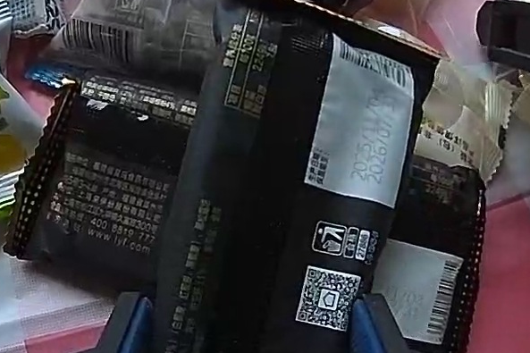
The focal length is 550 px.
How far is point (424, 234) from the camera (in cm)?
14.4
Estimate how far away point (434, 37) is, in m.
0.209
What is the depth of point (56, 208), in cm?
14.1
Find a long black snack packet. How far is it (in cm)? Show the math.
Pixel: (310, 102)
Edges: (160, 239), (369, 285)
Apparent span = sqrt((369 - 160)**2 + (285 - 239)**2) = 214 px
True span ~ 4.8 cm
Depth = focal length * true span / apparent span = 550 * 4.8 / 214 = 12.3 cm
